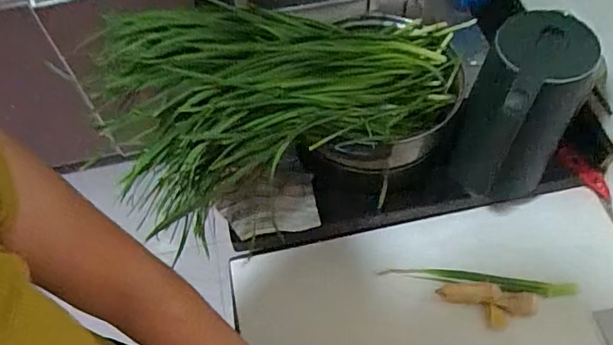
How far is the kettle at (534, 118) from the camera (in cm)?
68.9
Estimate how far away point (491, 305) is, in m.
0.702
